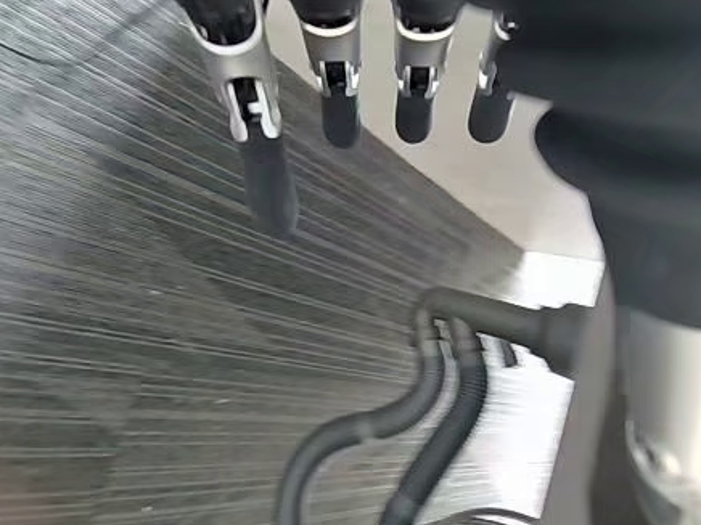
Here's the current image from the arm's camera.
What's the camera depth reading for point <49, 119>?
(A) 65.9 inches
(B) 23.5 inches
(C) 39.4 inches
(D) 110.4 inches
(B)

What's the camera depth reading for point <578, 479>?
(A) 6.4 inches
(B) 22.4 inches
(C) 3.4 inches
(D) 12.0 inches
(D)

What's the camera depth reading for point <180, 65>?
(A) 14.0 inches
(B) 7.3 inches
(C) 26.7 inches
(C)

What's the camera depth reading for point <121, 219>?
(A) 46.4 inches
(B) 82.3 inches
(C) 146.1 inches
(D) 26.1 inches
(D)

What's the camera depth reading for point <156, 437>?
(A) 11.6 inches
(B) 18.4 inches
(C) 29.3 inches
(C)

